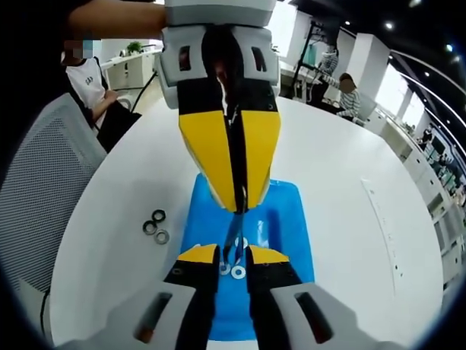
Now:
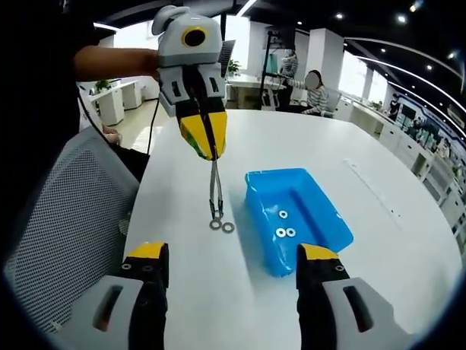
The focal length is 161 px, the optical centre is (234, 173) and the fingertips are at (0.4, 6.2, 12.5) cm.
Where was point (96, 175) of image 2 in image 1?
[61, 150]
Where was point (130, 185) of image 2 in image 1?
[96, 162]
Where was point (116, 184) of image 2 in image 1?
[80, 162]
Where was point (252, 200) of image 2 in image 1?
[201, 210]
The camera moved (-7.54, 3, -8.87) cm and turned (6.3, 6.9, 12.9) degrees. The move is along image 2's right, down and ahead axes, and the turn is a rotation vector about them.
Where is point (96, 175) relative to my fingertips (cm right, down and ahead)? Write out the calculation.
Same point in image 1: (61, 150)
Lens distortion: too large to triangulate
Estimated depth ≈ 19.8 cm
Right of the camera ≈ -23.6 cm
Down from the camera ≈ 0.3 cm
From the fingertips = (right, down, depth) − fingertips = (-23.6, 0.3, 19.8) − (0.4, 6.2, 12.5) = (-24.0, -5.9, 7.3) cm
Between the fingers? no
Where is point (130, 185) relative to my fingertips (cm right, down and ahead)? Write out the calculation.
Same point in image 1: (96, 162)
Lens distortion: too large to triangulate
Estimated depth ≈ 27.8 cm
Right of the camera ≈ -21.3 cm
Down from the camera ≈ 2.4 cm
From the fingertips = (right, down, depth) − fingertips = (-21.3, 2.4, 27.8) − (0.4, 6.2, 12.5) = (-21.7, -3.8, 15.3) cm
Between the fingers? no
